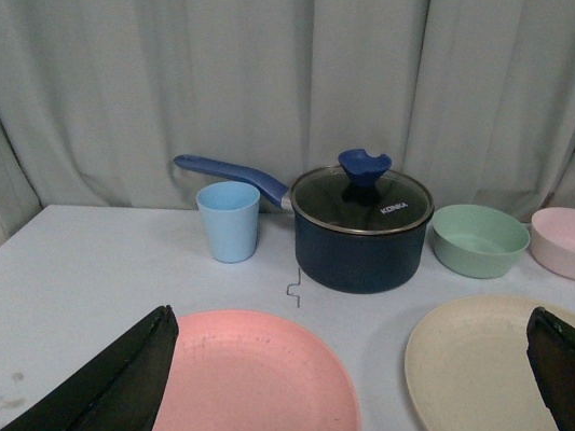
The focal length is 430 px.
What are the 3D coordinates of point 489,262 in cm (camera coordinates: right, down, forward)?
(24.0, 5.6, 50.1)

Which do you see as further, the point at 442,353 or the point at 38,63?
the point at 38,63

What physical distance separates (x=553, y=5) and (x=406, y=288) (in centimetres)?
36.0

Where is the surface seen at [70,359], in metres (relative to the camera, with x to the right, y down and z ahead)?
(-0.210, 0.140, 0.422)

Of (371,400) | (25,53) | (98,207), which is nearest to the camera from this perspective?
(371,400)

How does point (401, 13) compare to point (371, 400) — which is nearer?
point (371, 400)

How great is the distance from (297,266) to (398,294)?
0.130m

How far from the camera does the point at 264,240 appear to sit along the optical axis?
596 millimetres

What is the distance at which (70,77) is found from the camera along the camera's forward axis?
1.814 feet

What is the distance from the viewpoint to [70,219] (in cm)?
64.6

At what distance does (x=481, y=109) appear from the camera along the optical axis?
52.4 centimetres

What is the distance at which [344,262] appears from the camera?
0.477 meters

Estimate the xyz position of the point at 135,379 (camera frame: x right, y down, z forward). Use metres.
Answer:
(-0.029, 0.031, 0.081)

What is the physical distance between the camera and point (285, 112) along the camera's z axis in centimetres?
54.8

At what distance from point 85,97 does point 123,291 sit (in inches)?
10.15

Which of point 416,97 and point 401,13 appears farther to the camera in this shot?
point 416,97

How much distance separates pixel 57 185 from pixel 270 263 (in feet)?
1.155

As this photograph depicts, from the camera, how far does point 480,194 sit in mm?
611

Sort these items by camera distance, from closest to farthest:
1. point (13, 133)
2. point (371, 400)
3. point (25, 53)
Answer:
point (371, 400)
point (25, 53)
point (13, 133)

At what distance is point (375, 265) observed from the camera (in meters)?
0.473

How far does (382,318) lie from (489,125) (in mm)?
282

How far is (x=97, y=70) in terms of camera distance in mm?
527

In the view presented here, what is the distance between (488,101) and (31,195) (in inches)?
25.58
